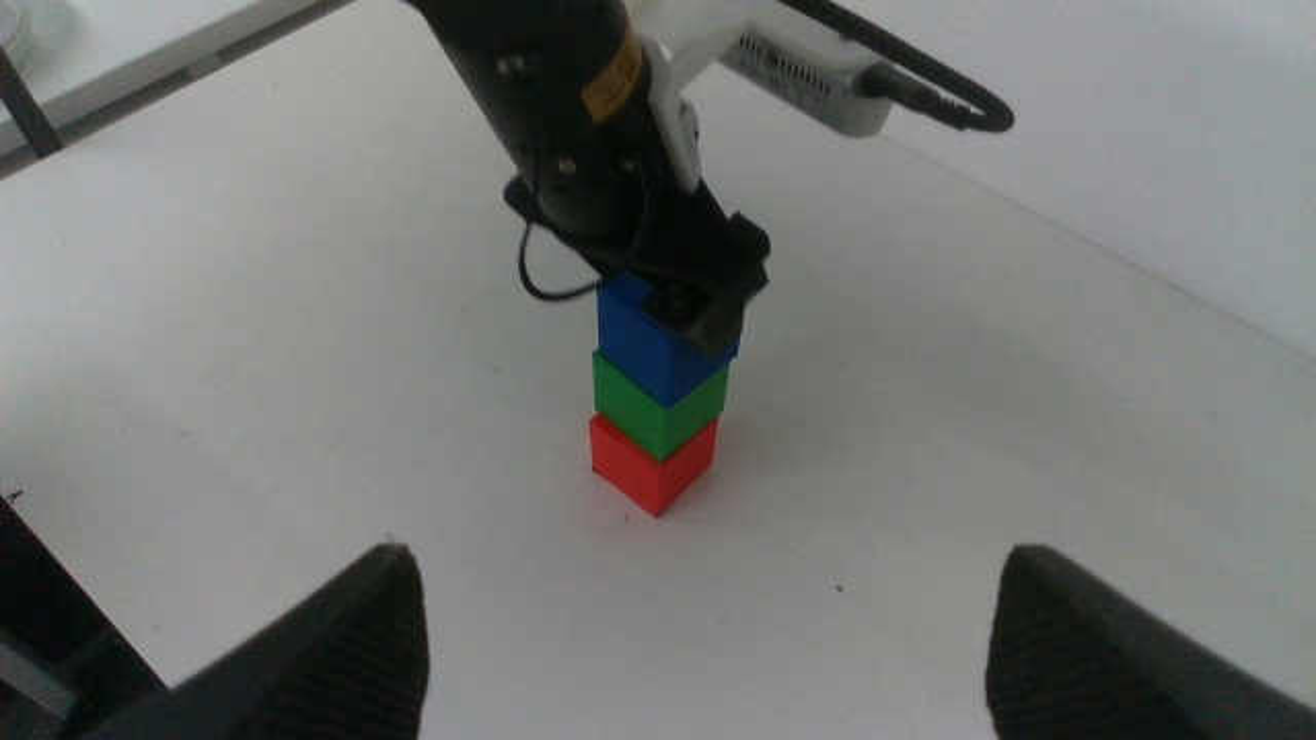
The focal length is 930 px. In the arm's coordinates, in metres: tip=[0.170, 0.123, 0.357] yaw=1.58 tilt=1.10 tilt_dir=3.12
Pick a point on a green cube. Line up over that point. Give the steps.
Green cube: pixel (661, 428)
Where the gripper would land: below the picture
Offset right in the picture ≈ 0.008 m
Offset up in the picture ≈ 0.231 m
Picture right, in the arm's axes = (cos(yaw), sin(yaw)) = (cos(1.58), sin(1.58)) = (-0.009, 1.000)
Picture up, in the arm's axes = (-sin(yaw), cos(yaw)) = (-1.000, -0.009)
Move = offset right × picture right + offset up × picture up = 0.008 × (-0.009, 1.000) + 0.231 × (-1.000, -0.009) = (-0.231, 0.006) m
Target = tip + move = (0.170, 0.123) + (-0.231, 0.006) = (-0.061, 0.129) m
Distance to move = √((-0.231)² + 0.006²) = 0.231 m
Lined up before the move (within 0.02 m)? 0.231 ≥ 0.02, so no
